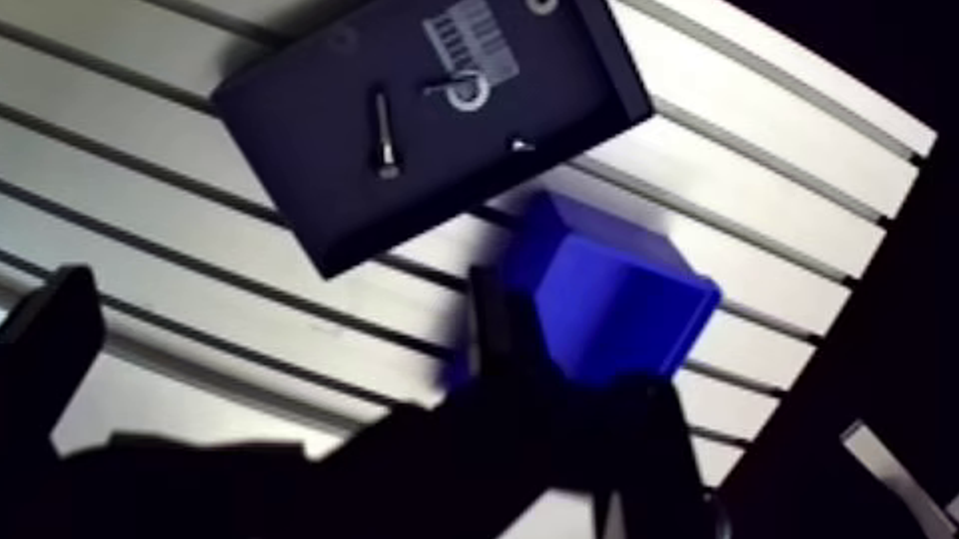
Operator: A hand reaching in from which edge of the photo is more likely to knock the blue bin located at (626, 304), left or right?
Robot: right
Operator: For someone behind the camera facing the same way, is the blue bin located at (626, 304) on their right-hand side?
Robot: yes
